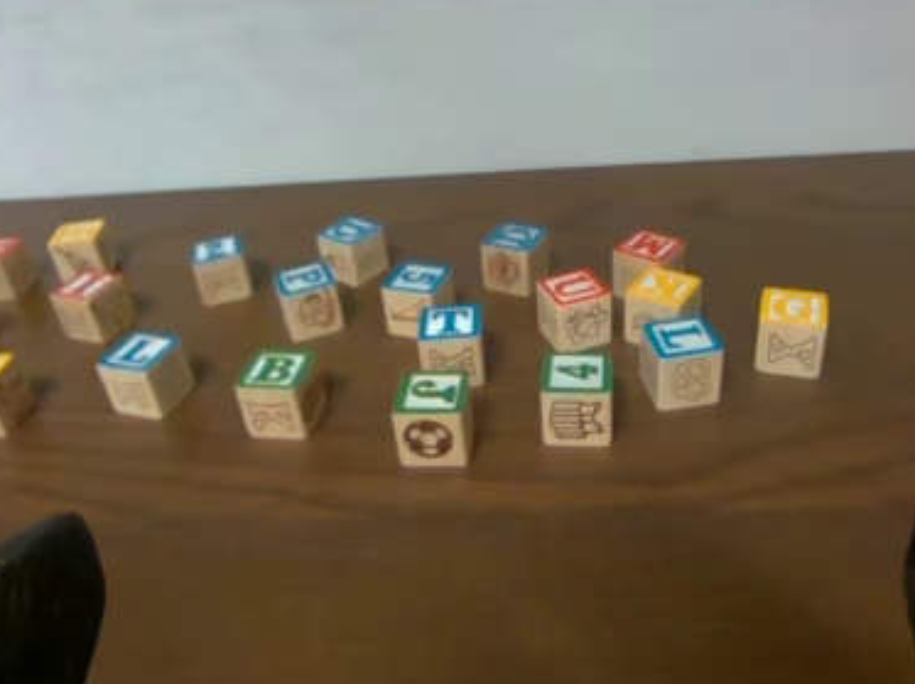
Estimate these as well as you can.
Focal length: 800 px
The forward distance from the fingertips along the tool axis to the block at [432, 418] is 21 cm.
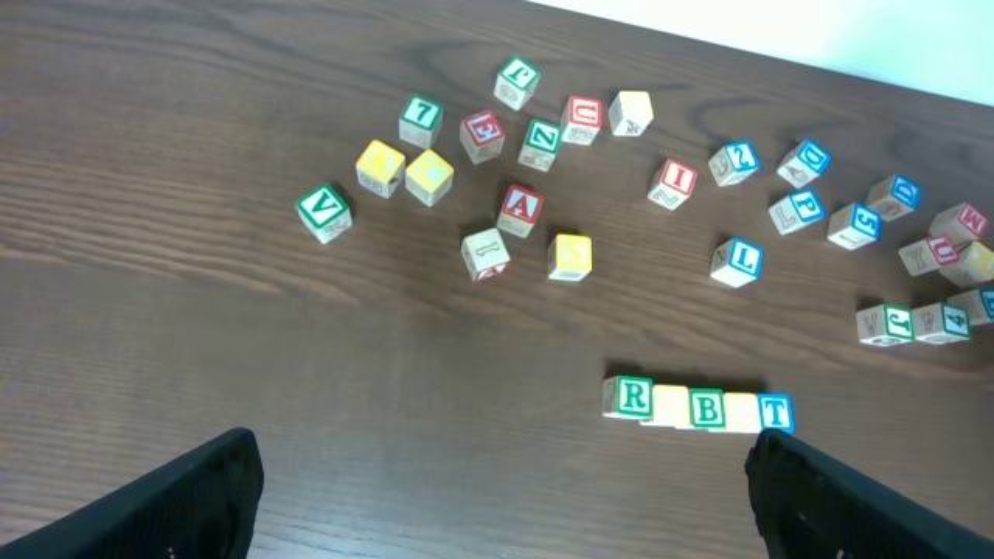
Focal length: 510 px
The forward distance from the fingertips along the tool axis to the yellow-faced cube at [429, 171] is 34 cm.
